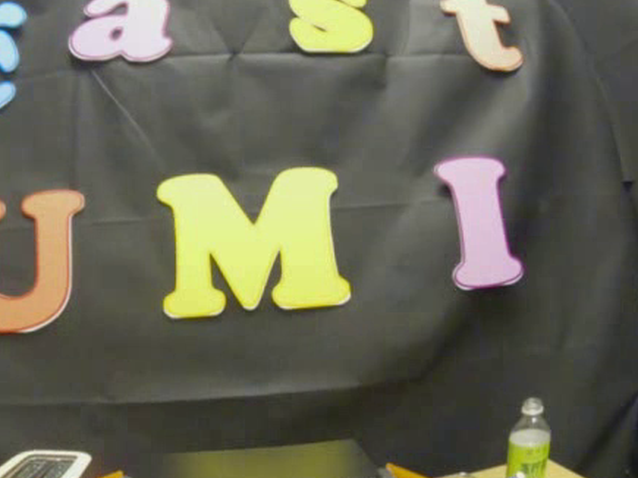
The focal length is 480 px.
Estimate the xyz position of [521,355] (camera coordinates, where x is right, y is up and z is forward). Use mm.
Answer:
(422, -258, 899)

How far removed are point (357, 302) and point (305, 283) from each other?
0.337 feet

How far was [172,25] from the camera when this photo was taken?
3.273 ft

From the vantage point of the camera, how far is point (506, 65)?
110.2 cm

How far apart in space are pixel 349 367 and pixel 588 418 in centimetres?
59.8

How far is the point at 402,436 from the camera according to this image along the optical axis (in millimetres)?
817

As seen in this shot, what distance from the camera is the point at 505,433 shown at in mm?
854

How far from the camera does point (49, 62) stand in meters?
0.92

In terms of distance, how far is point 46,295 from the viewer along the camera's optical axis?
0.77 metres

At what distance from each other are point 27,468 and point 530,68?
4.628 ft

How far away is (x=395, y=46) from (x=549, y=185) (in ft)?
1.70

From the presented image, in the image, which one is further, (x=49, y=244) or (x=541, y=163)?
(x=541, y=163)

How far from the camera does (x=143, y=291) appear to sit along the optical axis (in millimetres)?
814

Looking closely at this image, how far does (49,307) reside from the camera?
29.99 inches

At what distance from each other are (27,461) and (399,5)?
54.33 inches

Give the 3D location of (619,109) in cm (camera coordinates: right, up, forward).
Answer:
(83.0, 43.2, 108.7)

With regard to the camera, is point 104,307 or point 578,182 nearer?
point 104,307

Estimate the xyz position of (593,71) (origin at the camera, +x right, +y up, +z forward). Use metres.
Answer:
(0.809, 0.583, 1.157)

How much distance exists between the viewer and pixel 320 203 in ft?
3.06

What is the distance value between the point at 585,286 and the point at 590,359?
186 millimetres
